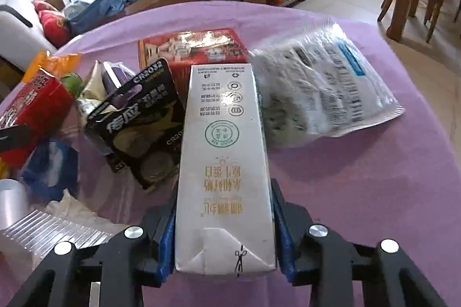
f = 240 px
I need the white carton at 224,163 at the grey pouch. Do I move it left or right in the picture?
Right.
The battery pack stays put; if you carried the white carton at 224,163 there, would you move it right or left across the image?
Left.
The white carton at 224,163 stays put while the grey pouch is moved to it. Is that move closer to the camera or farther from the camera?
Closer.
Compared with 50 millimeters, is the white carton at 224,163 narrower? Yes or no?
Yes.
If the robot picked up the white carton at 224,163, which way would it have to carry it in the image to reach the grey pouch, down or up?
Up.
